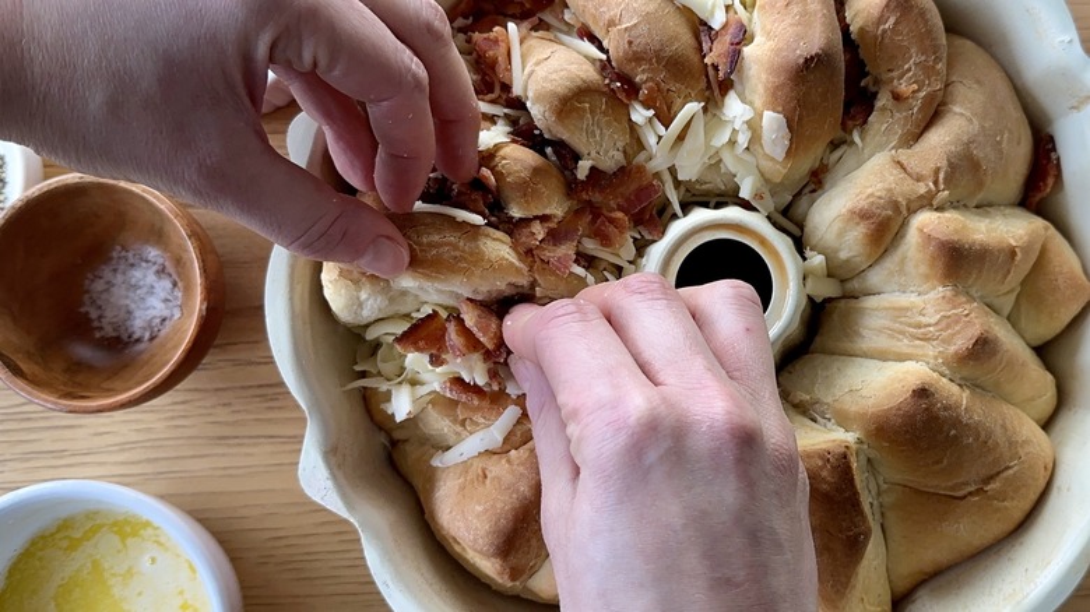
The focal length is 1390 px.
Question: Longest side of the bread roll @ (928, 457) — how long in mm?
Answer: 86 mm

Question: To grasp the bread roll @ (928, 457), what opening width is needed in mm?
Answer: 55 mm

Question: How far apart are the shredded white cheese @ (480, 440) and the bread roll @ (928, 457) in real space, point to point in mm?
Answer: 144 mm

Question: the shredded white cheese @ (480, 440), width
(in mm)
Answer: 7 mm

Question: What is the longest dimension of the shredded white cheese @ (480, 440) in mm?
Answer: 33 mm

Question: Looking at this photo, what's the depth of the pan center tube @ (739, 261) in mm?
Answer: 469 mm

